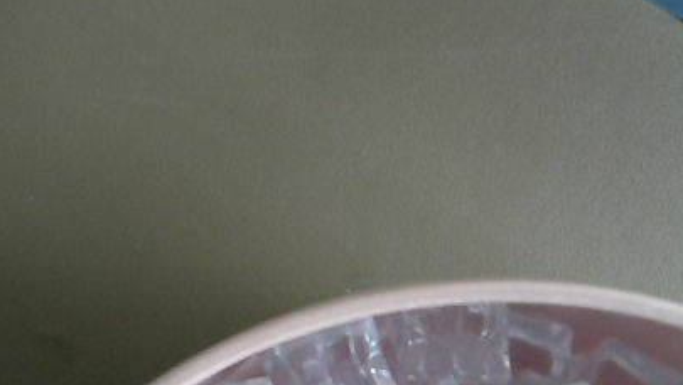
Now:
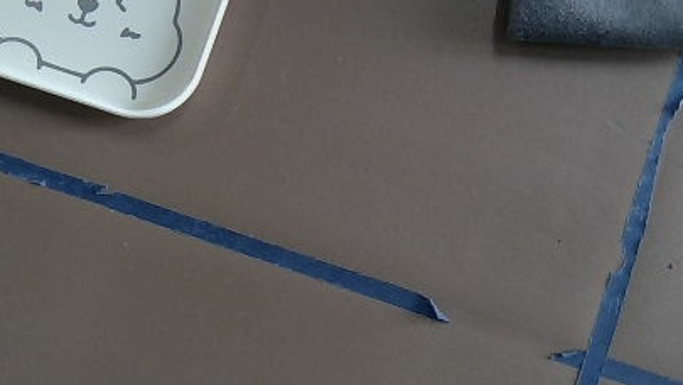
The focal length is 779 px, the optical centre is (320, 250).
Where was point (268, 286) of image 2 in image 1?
out of view
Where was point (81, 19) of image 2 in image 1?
out of view
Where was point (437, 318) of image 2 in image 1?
out of view
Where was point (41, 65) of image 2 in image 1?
out of view
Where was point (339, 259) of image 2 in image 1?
out of view
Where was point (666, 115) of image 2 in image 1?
out of view
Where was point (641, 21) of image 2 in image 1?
out of view
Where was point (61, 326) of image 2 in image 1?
out of view
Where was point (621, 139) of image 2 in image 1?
out of view
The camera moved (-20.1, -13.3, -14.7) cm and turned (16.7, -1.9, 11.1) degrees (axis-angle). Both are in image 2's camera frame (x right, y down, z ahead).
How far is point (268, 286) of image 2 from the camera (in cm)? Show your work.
Same point in image 1: out of view, so can't triangulate
Estimated depth ~ 39.5 cm
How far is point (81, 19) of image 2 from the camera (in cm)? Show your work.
Same point in image 1: out of view, so can't triangulate
Estimated depth ~ 41.6 cm
